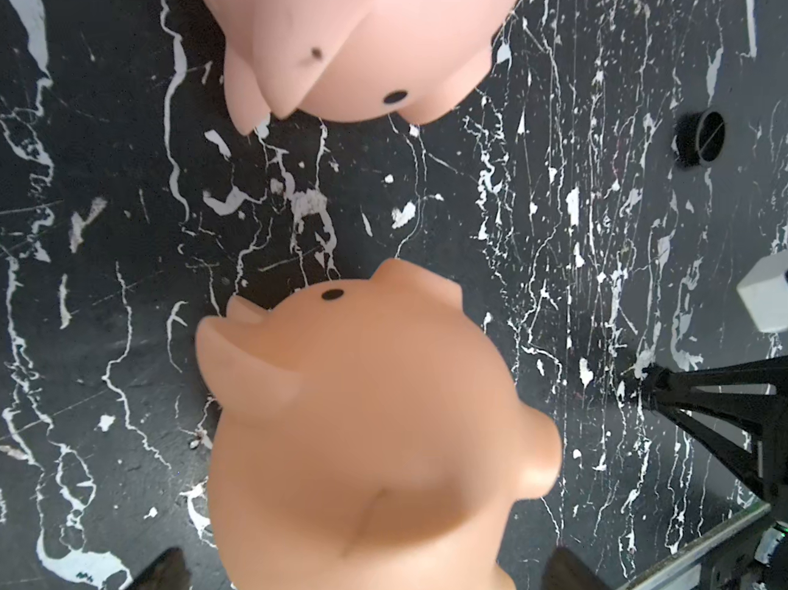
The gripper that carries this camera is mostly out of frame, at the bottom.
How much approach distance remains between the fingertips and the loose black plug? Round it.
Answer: 23 cm
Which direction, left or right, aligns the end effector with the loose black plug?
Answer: right
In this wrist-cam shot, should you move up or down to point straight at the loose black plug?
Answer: up
